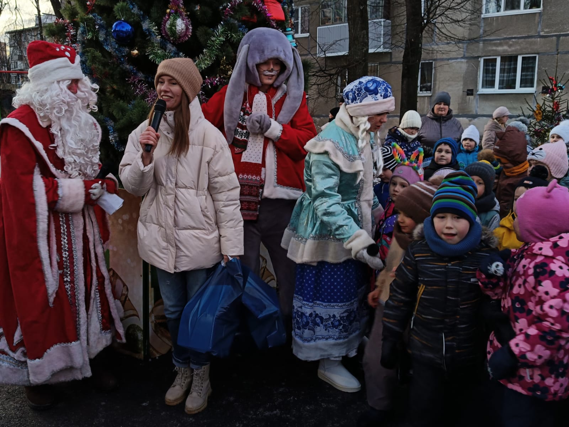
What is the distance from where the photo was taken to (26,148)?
2.74m

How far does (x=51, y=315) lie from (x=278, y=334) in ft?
4.46

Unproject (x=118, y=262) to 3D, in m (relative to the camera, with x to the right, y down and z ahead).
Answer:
(-1.24, 0.36, 3.55)

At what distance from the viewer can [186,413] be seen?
292cm

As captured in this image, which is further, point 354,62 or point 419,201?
point 354,62

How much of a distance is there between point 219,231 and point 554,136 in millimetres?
4226

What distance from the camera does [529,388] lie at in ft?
6.84

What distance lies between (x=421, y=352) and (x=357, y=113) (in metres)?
1.43

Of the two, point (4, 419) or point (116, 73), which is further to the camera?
point (116, 73)

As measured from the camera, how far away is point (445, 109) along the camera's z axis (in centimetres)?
757

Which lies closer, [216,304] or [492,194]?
[216,304]

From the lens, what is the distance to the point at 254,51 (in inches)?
128

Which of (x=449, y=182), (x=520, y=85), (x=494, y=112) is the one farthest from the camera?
(x=520, y=85)

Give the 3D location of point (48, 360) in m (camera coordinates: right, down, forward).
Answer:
(-1.40, 0.87, 2.83)

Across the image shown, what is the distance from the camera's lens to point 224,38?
12.6 feet

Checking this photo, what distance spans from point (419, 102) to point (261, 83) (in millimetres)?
16402

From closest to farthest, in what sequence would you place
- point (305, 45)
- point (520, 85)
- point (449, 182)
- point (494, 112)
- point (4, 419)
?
point (449, 182)
point (4, 419)
point (494, 112)
point (520, 85)
point (305, 45)

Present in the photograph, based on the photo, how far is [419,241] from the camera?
2469 millimetres

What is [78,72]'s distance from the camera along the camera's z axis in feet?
9.87

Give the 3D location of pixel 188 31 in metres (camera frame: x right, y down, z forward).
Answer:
(-0.76, -1.43, 3.75)

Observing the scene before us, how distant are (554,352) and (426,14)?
1087 centimetres

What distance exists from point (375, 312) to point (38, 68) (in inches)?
101

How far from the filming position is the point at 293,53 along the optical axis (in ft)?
11.2
